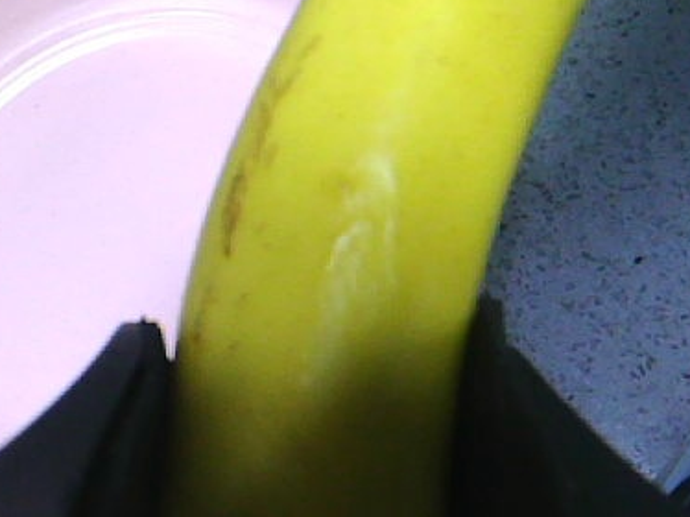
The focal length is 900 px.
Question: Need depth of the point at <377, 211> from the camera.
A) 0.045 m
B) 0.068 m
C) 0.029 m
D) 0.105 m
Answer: D) 0.105 m

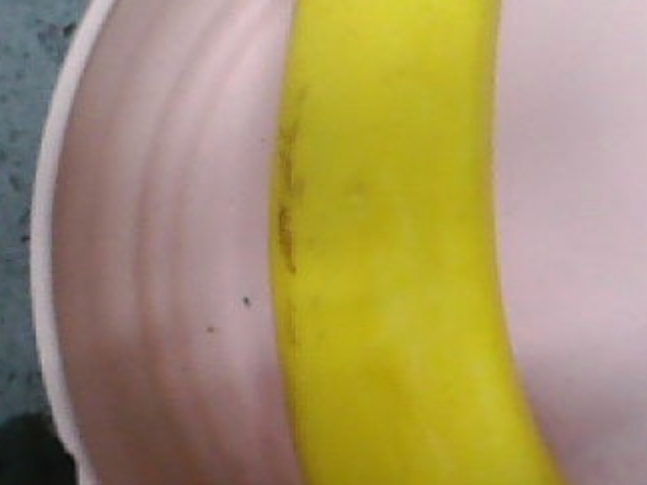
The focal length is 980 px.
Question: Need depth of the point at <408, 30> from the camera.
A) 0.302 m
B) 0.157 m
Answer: B) 0.157 m

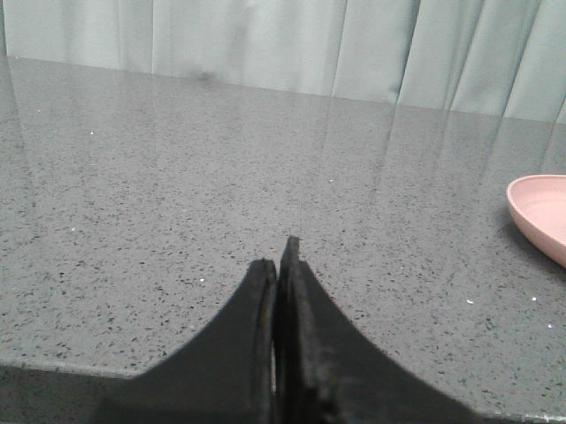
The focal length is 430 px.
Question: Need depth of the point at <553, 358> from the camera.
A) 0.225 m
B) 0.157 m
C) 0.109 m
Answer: A) 0.225 m

